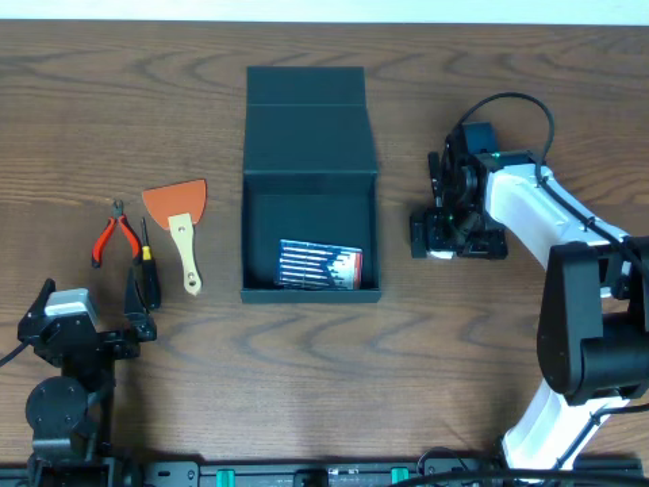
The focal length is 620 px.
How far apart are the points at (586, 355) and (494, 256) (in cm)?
38.1
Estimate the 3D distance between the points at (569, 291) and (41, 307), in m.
0.556
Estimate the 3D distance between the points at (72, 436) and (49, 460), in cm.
6.6
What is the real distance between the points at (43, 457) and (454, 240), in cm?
56.0
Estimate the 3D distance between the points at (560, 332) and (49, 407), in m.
0.461
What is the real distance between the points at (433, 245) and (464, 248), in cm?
4.3
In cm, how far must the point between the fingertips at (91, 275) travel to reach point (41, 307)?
7.0
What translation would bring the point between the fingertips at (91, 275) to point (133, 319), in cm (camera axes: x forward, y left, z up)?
-4.7, -6.3, -4.8
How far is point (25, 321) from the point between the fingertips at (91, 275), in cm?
9.5
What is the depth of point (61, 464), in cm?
63.7
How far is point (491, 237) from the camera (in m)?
0.853
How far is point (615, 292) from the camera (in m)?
0.537
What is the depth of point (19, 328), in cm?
68.6
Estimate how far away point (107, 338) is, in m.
0.679
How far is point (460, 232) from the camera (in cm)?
81.0
